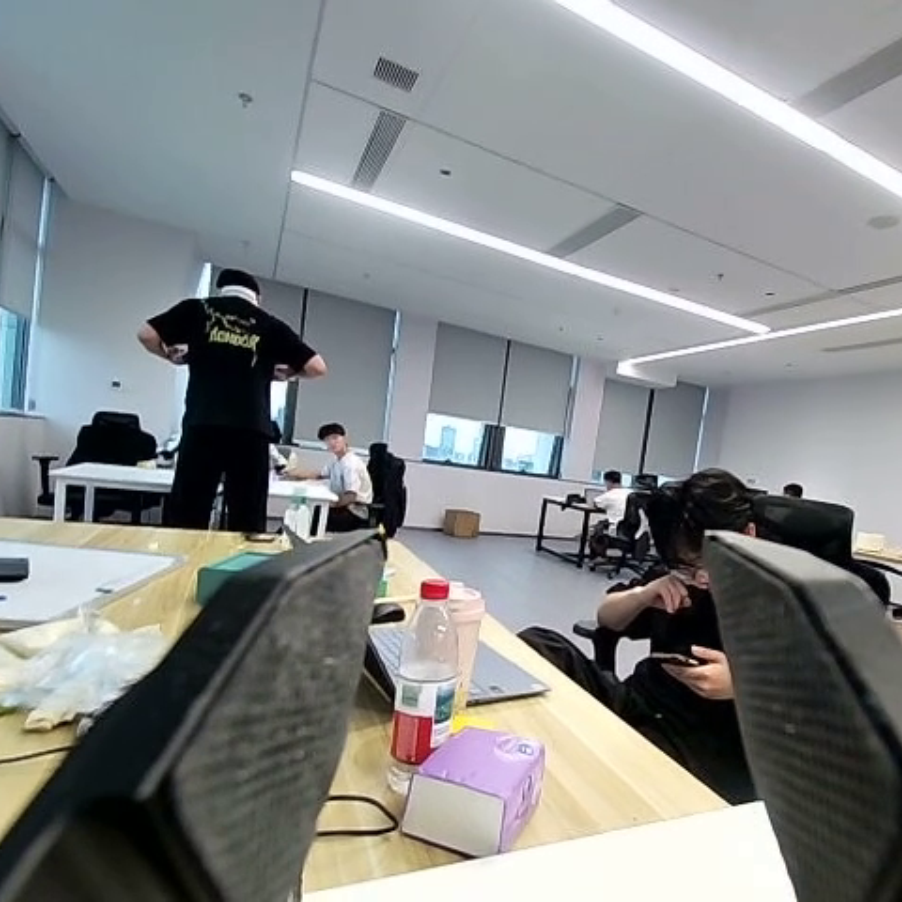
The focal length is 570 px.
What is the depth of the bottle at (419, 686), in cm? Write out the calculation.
Real size ≈ 5.6 cm
Edge pixels: (395, 683), (452, 691)
Size in the image = sqrt((452 - 395)^2 + (691 - 683)^2) = 58 px
Depth = focal length * real size / size in the image = 570 * 5.6 / 58 = 55.0 cm
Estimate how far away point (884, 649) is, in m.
0.062
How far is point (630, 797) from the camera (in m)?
0.573
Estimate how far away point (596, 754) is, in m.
0.636
